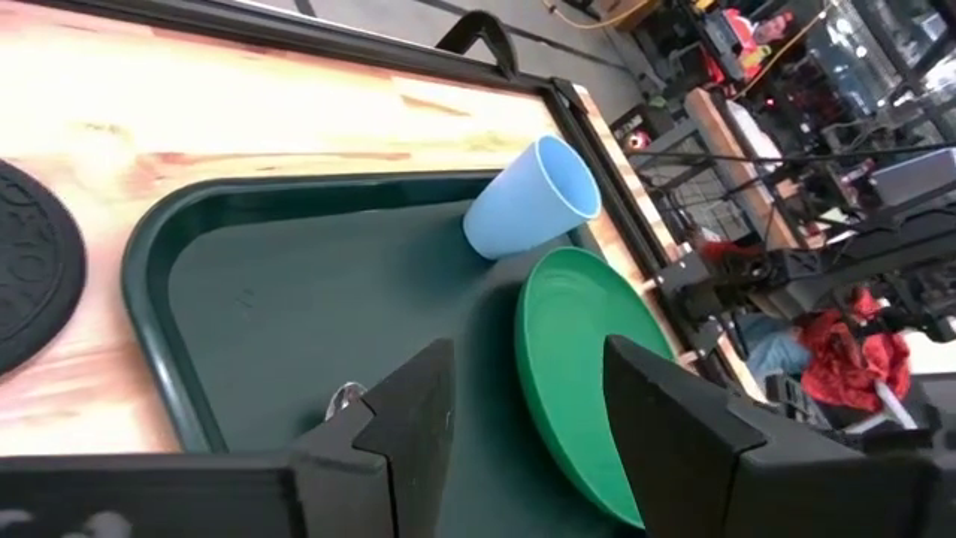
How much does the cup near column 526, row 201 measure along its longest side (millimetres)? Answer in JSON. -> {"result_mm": 119}
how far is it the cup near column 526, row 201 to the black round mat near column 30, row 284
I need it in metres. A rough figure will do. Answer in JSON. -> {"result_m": 0.29}
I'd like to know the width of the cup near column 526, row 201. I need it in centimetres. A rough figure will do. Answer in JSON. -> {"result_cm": 7}
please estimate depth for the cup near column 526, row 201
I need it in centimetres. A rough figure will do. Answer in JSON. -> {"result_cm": 37}
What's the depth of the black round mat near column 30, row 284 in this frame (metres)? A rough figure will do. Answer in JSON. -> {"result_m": 0.20}
